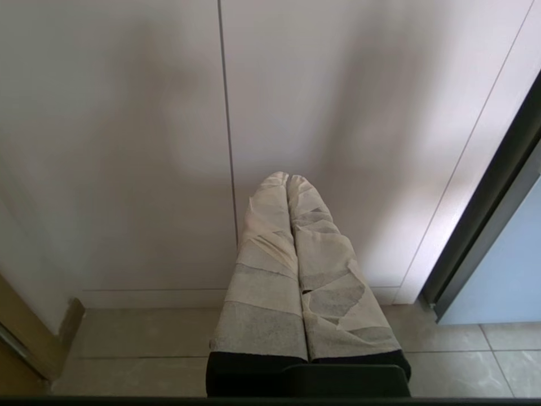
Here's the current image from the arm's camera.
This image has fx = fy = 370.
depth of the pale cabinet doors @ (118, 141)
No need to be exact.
67 cm
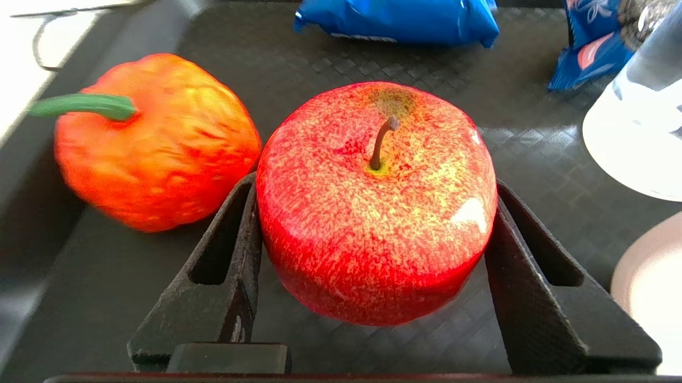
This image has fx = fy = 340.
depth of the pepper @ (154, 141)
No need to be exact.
13 cm
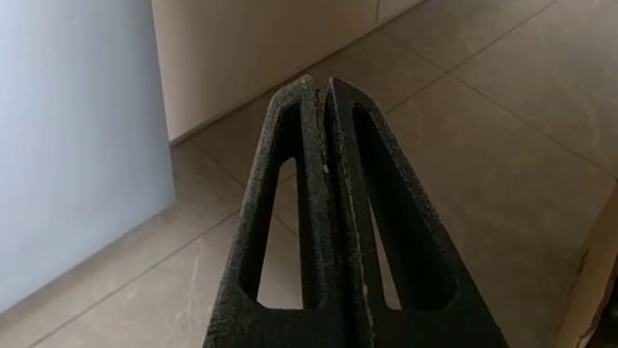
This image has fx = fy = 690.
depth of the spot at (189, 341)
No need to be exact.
115 cm
